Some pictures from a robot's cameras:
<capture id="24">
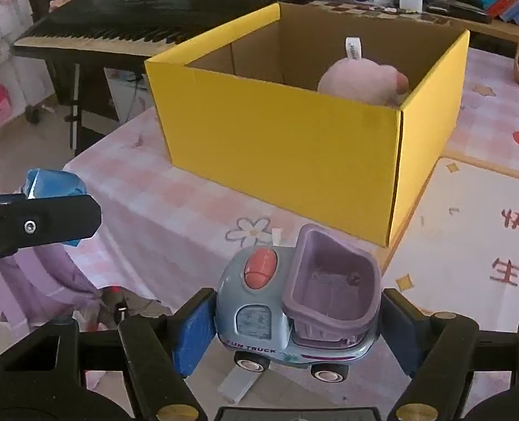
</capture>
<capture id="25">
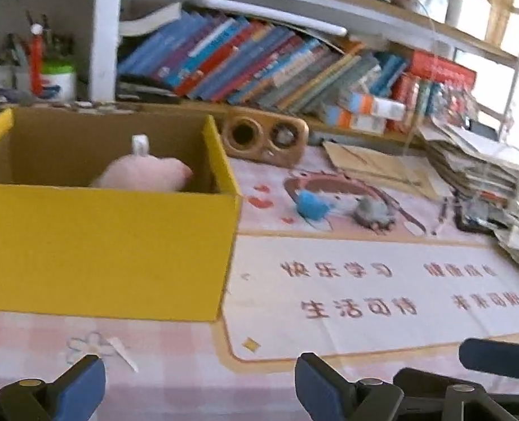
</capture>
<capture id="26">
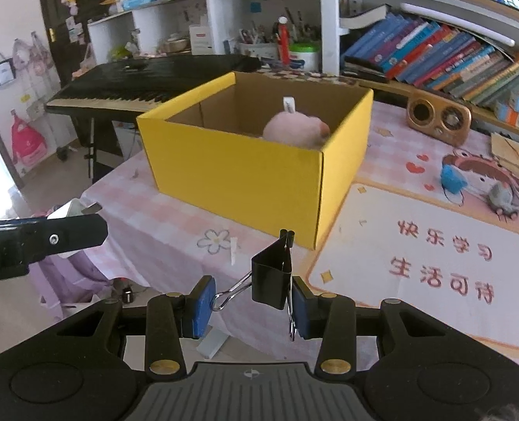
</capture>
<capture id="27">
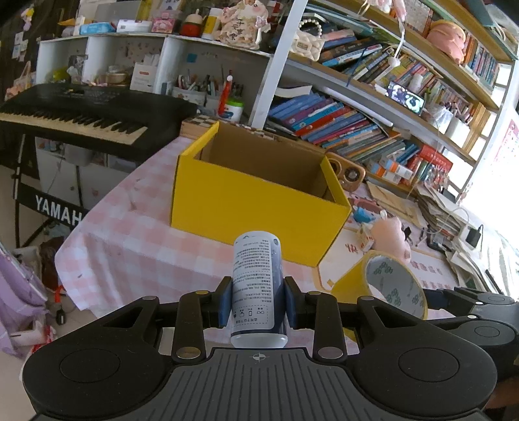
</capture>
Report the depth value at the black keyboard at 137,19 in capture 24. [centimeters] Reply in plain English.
About 84.2 cm.
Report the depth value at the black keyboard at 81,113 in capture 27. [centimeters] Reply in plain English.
55.7 cm or so.
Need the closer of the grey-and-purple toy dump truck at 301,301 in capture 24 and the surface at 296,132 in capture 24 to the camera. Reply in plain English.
The grey-and-purple toy dump truck at 301,301 in capture 24 is closer to the camera.
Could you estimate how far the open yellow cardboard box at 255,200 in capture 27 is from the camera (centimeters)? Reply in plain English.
Close to 31.4 cm.
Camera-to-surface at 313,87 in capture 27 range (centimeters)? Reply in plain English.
It's about 76.2 cm away.
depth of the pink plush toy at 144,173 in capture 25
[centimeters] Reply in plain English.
34.4 cm or so.
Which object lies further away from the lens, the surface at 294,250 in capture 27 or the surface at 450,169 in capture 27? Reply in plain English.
The surface at 450,169 in capture 27 is further away.
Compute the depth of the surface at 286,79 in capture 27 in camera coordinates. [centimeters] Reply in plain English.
Roughly 88.3 cm.
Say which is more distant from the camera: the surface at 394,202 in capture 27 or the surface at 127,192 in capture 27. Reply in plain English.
The surface at 394,202 in capture 27.
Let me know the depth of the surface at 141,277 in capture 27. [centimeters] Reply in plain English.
The camera is 32.1 cm from the surface at 141,277 in capture 27.
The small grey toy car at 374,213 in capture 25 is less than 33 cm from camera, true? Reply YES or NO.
NO.
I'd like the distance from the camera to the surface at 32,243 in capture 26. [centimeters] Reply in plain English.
I'd say 10.0 cm.
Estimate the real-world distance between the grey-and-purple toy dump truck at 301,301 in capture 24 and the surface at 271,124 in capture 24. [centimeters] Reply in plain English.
Around 19.9 cm, point to point.
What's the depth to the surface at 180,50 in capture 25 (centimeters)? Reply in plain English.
Approximately 80.6 cm.
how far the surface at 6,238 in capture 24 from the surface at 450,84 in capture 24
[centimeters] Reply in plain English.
About 35.1 cm, straight-line.
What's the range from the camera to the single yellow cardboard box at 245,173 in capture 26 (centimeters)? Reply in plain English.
Maybe 28.6 cm.
